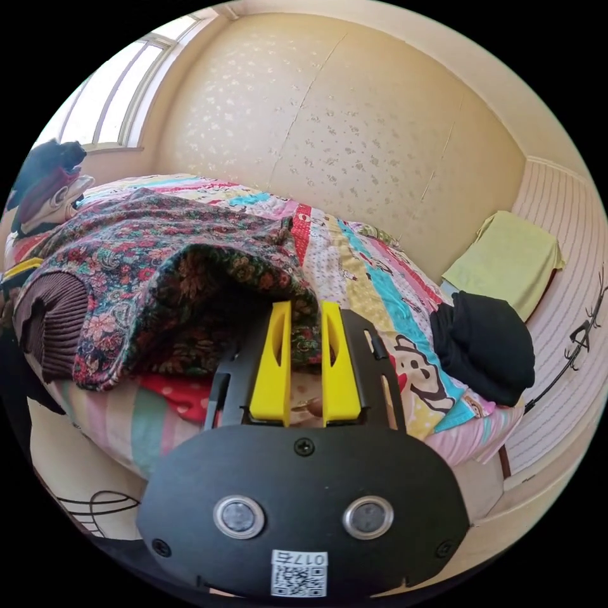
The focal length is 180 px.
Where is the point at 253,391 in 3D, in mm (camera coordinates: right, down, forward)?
(-20, 33, 67)

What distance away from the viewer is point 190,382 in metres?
0.113

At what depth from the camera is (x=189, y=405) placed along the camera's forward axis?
0.100 metres

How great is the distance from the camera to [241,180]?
4.310 ft

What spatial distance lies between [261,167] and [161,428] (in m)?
1.799

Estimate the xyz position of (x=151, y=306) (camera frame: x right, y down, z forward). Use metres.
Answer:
(-0.088, -0.002, 0.082)

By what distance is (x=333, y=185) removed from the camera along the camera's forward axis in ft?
4.378

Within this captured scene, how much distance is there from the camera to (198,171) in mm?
1221

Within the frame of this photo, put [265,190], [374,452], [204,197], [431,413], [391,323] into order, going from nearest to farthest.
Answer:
[374,452]
[431,413]
[391,323]
[204,197]
[265,190]

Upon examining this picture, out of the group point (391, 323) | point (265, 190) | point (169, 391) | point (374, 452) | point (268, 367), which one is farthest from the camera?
point (265, 190)

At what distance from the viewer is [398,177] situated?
4.011 feet

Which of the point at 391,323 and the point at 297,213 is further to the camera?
the point at 297,213

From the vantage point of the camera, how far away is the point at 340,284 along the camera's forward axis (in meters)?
0.417

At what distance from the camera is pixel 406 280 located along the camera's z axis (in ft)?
2.319

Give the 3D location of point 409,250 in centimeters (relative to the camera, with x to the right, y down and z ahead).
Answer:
(113.5, -64.2, 163.0)

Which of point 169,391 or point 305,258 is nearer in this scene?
point 169,391

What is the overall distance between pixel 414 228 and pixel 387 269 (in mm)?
1255

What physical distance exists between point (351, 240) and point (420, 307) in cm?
58.2

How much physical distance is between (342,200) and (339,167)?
30.6 centimetres

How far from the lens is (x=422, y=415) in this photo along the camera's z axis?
17.7cm

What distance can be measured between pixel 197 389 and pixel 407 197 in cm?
198.7

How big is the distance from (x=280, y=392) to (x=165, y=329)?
8.9 centimetres

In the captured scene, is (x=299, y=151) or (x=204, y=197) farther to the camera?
(x=299, y=151)
